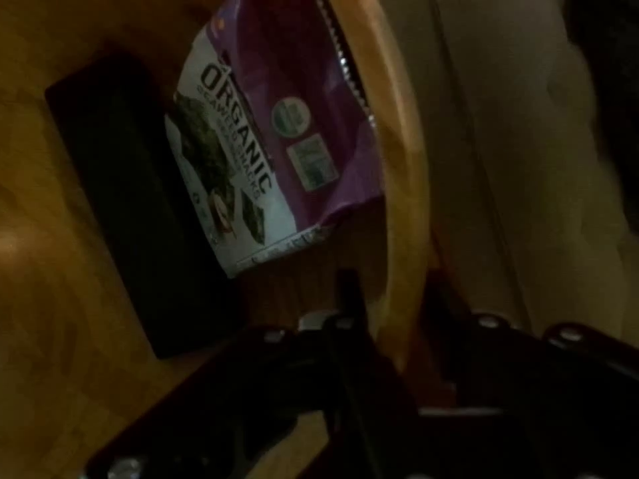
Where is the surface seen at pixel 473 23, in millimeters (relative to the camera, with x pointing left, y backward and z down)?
(-169, -544, -238)

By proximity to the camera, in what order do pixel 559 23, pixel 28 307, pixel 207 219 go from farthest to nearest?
pixel 559 23 > pixel 28 307 > pixel 207 219

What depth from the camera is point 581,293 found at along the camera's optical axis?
0.57 meters

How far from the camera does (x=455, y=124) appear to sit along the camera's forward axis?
565 mm

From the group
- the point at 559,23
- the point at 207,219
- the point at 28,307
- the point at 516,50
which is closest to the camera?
the point at 207,219

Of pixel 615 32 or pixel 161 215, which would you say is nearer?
pixel 161 215

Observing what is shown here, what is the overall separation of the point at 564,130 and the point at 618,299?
224mm

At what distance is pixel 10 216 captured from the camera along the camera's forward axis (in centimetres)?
25.7

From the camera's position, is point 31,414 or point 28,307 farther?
point 28,307

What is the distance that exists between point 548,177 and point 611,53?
0.21 meters

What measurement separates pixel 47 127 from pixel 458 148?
1.445 feet

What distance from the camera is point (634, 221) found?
0.70m

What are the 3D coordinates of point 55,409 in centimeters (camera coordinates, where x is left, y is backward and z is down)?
(13.1, -23.8, 8.4)

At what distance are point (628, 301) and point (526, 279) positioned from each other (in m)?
0.18

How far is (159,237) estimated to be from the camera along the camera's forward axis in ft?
0.77

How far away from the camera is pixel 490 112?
0.55m

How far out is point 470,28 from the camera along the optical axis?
0.55 metres

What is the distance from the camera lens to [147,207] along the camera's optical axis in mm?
232

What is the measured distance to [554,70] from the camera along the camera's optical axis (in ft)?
1.95

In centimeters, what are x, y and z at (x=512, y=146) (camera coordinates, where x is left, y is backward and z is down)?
(-21.6, -55.4, -10.5)

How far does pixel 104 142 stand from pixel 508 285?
1.610ft

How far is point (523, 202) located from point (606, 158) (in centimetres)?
20.3

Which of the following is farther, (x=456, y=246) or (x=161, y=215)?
(x=456, y=246)
